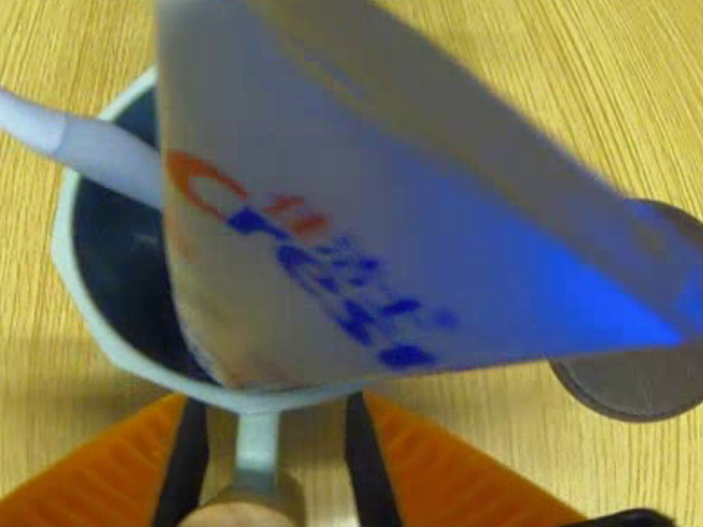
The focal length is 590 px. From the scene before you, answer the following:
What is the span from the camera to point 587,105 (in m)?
0.24

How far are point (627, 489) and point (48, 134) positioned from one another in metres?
0.23

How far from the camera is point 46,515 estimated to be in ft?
0.29

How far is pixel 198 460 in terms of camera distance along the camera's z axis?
0.13 meters

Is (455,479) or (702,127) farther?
(702,127)

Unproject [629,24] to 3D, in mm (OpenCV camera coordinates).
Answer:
(151, -131, 255)

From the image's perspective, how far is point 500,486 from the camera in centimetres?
10.9

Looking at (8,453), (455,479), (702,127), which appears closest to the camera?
(455,479)

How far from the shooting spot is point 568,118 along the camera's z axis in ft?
0.77

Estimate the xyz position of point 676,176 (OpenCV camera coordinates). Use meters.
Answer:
(0.147, -0.036, 0.230)

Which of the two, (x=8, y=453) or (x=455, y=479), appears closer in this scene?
(x=455, y=479)

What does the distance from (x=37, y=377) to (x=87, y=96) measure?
0.14 metres

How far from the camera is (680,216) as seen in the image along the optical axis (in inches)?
8.74

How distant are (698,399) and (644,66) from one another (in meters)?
0.18

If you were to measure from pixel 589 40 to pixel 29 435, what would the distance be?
31.0 centimetres

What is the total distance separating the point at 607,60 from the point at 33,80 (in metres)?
0.27

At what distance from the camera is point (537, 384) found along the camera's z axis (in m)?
0.20

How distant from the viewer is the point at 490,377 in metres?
0.20

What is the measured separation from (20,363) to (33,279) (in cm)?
3.7

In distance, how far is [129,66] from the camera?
0.23 meters

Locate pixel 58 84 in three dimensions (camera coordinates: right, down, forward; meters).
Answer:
(-0.131, -0.087, 0.224)

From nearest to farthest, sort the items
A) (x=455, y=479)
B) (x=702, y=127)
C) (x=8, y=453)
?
(x=455, y=479), (x=8, y=453), (x=702, y=127)
